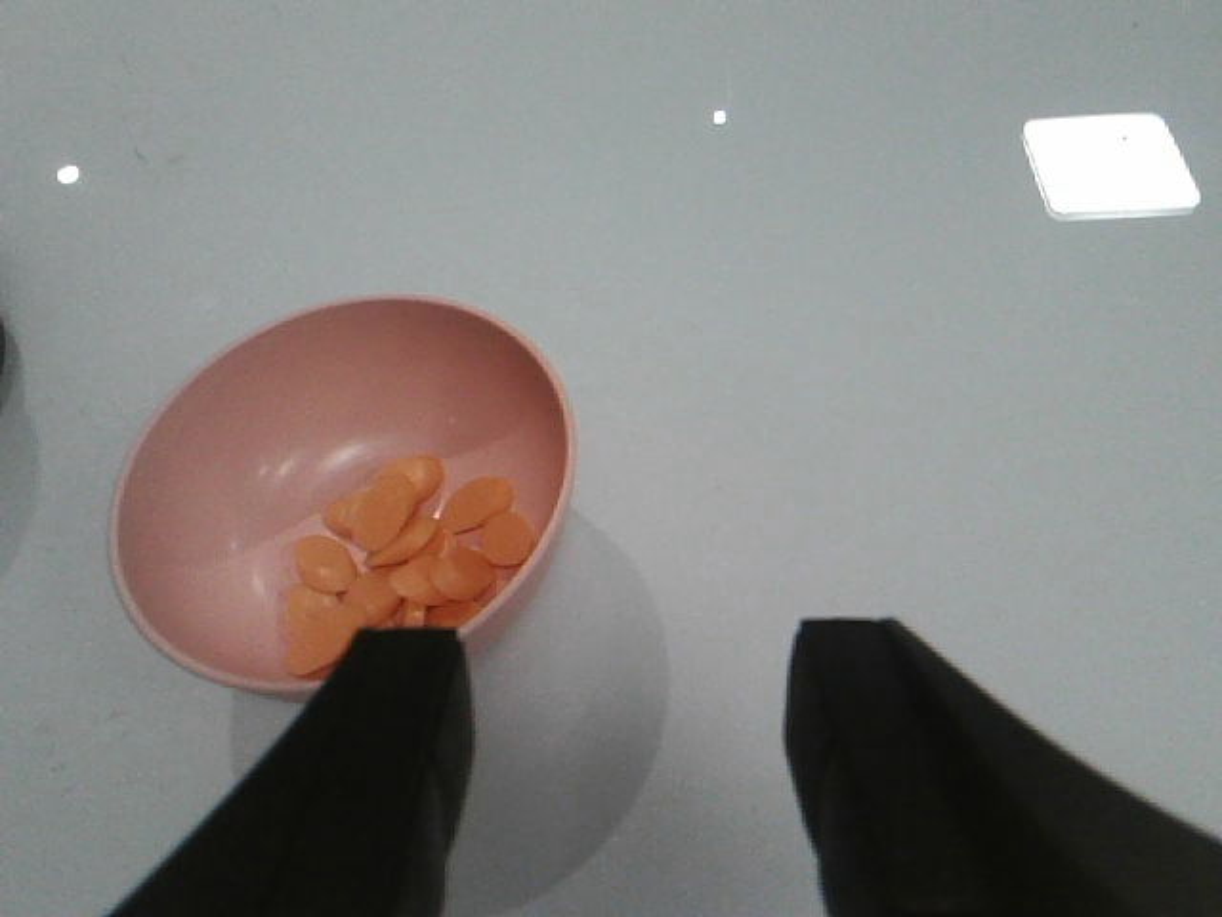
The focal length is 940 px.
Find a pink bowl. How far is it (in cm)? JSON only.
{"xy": [358, 383], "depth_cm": 32.6}
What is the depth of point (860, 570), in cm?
30.4
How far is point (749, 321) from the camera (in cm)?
36.9
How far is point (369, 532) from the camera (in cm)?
31.5
